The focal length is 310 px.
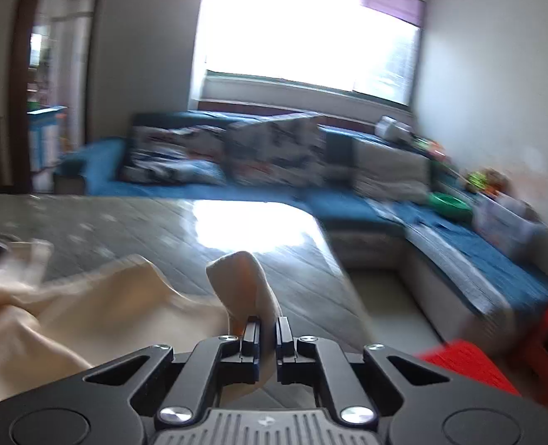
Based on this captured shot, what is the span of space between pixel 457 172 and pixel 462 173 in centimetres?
6.4

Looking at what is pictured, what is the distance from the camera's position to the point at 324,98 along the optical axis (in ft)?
8.750

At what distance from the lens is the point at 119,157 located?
168.3cm

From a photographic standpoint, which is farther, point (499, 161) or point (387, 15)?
point (387, 15)

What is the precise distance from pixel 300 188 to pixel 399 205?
64.5 centimetres

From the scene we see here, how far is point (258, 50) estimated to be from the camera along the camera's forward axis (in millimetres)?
2539

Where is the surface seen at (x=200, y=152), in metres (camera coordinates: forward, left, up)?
(1.853, 0.451, 0.441)

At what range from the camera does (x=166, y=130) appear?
6.002 feet

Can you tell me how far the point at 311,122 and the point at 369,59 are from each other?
1386mm

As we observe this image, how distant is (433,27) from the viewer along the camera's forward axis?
2.299 meters

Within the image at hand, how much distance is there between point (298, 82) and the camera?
268.3 centimetres

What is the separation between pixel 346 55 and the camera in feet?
8.600

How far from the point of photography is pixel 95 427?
0.145 ft

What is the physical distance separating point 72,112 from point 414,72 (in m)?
4.291

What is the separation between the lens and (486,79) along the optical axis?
1765mm

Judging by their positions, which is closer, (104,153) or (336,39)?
(104,153)

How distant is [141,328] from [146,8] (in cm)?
224.0

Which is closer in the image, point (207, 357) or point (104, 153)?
point (207, 357)

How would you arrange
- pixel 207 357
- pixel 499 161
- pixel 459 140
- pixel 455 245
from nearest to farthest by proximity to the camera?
pixel 207 357
pixel 455 245
pixel 499 161
pixel 459 140

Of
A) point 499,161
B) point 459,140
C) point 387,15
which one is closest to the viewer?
point 499,161

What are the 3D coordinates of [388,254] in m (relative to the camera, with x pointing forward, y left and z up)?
(1.655, -0.646, -0.171)

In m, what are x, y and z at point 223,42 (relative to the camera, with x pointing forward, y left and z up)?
(2.469, 0.441, 1.669)

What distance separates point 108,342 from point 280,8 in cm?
300.6
